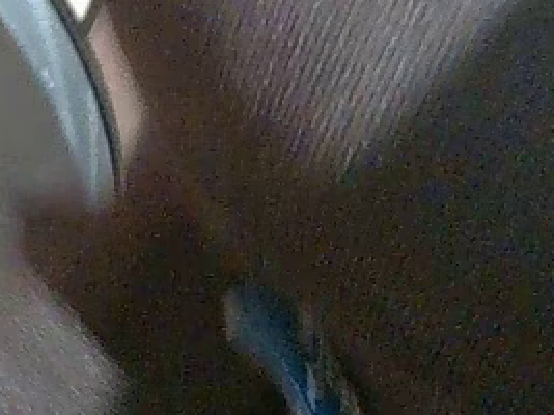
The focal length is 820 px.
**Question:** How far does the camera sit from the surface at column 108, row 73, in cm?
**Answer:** 30.7 cm.

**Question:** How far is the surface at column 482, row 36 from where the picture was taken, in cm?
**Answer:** 24.7 cm or so.

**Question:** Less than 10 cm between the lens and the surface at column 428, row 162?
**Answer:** no

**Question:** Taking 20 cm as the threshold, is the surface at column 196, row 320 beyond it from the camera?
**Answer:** yes

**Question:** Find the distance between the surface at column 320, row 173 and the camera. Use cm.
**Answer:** About 27.9 cm.

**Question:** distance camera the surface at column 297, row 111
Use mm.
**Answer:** Looks like 277 mm.

